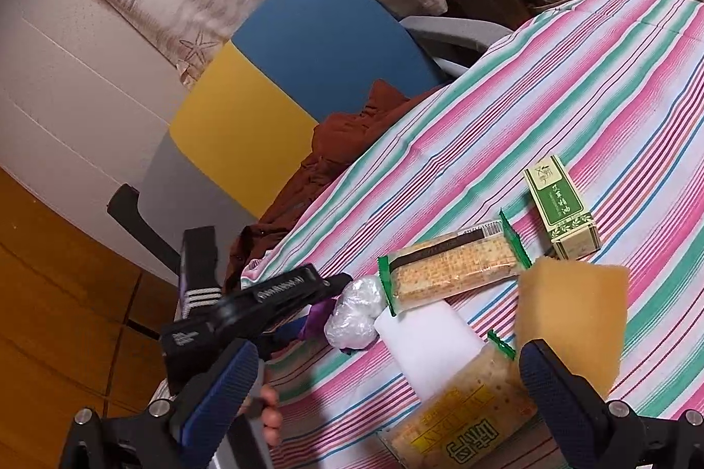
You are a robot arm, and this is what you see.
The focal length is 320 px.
Which sideways nudge to the green-ended cracker pack at [456, 268] is the risky one with the yellow sponge nearby, left or right from the camera's view?
Right

If fog creeps into the image from the top edge, which of the green-ended cracker pack at [456, 268] or the yellow cracker pack at [461, 427] is swallowed first?
The green-ended cracker pack

Poking the yellow sponge so it drifts toward the white block at [430, 345]: left or right side, as the camera sees it?
Right

For an observer way out past the yellow sponge and the purple packet at [318, 314], facing the camera, which would be the background object, the purple packet at [318, 314] or the yellow sponge?
The yellow sponge

Pulled directly away from the camera, would the purple packet at [318, 314] lead the way ahead of the yellow cracker pack at [461, 427]?
Yes

If a second camera were placed far out along the first camera's view direction, facing back at it, which object would it see as closer, the yellow sponge or the green-ended cracker pack at [456, 268]?
The green-ended cracker pack

